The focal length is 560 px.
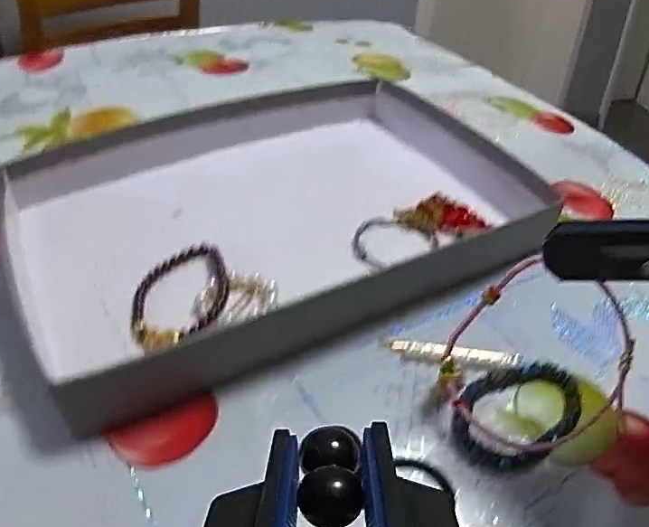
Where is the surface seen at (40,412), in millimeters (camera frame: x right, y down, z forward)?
(-123, 62, 212)

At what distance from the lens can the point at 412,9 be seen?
5.649 feet

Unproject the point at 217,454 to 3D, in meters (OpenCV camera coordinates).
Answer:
(-0.043, 0.074, 0.207)

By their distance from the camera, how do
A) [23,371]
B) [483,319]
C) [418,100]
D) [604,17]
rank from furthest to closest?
[604,17] > [418,100] > [483,319] > [23,371]

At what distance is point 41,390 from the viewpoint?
0.221m

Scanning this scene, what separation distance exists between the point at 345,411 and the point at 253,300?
7.7cm

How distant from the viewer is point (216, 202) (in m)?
0.339

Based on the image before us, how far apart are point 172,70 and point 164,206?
0.263m

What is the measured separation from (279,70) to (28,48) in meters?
0.804

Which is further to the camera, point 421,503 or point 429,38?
point 429,38

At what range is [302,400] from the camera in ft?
0.759

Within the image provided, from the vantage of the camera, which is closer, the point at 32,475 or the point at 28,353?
the point at 32,475

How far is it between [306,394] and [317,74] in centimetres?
39.3

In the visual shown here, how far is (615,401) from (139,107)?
1.387ft

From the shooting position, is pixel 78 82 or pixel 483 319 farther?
pixel 78 82

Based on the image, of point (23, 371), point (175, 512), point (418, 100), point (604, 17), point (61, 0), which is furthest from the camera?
point (604, 17)

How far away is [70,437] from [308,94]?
0.964 feet

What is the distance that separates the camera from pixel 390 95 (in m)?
0.424

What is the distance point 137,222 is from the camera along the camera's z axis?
318 millimetres

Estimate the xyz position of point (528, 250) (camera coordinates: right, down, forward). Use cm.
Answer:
(12.3, -0.9, 32.1)

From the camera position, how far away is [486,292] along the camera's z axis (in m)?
0.294

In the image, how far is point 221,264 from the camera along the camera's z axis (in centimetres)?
28.6

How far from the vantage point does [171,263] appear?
28.7cm
